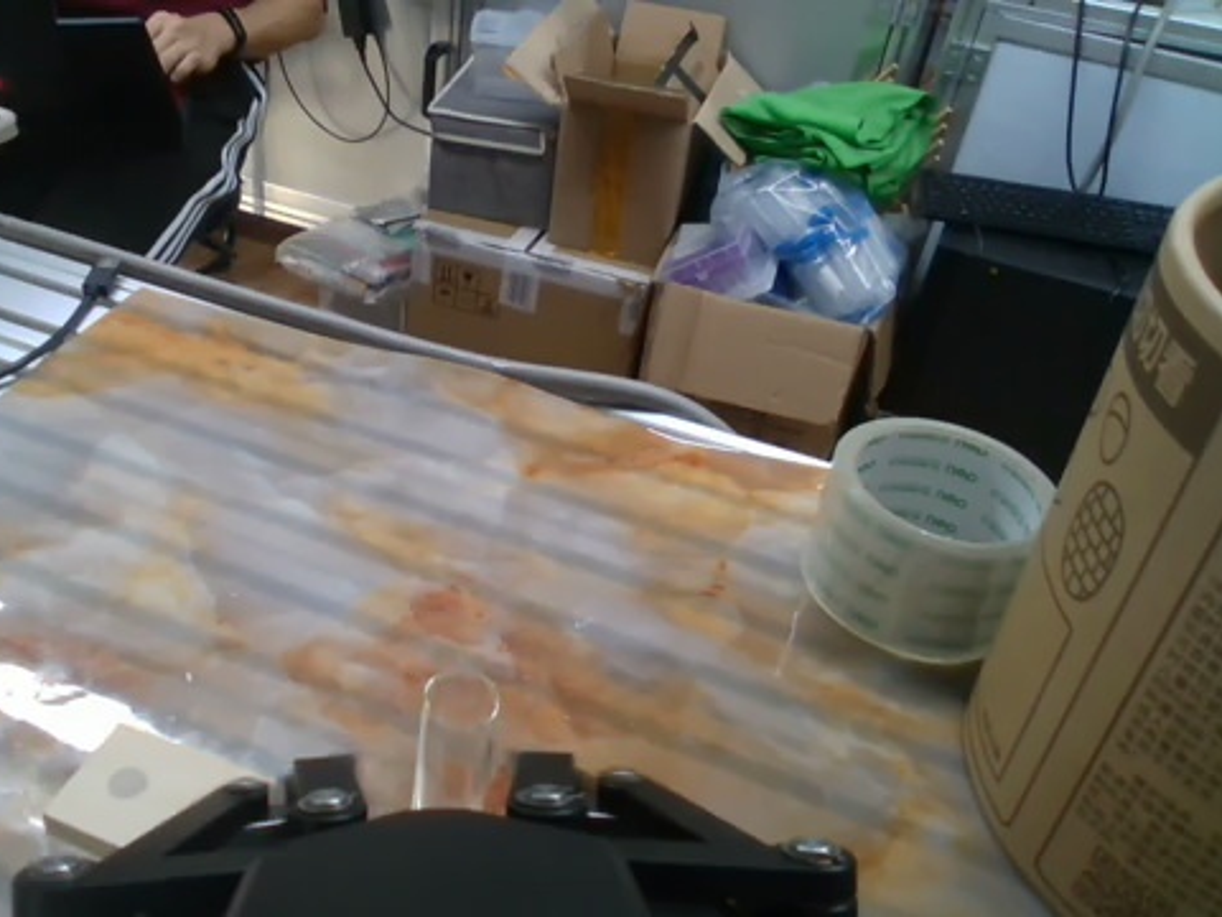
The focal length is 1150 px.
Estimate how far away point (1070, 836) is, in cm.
38.0
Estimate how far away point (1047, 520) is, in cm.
40.6
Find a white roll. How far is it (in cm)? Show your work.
Location: (935, 500)
Edge pixels: (875, 642), (962, 427)
Size in the image = sqrt((962 - 875)^2 + (642 - 427)^2) = 232 px
Actual size ≈ 10.8 cm
Depth = focal length * actual size / size in the image = 1150 * 10.8 / 232 = 53.5 cm
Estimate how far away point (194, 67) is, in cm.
149.3
